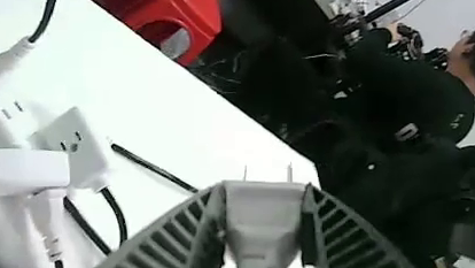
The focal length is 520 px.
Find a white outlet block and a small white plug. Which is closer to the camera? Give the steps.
White outlet block: pixel (69, 134), depth ≈ 31.4 cm
Small white plug: pixel (8, 171), depth ≈ 27.6 cm
Compare the depths: 27.6 < 31.4
Answer: small white plug
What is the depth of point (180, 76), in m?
0.50
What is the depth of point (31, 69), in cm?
33.3
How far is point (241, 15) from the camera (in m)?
1.87
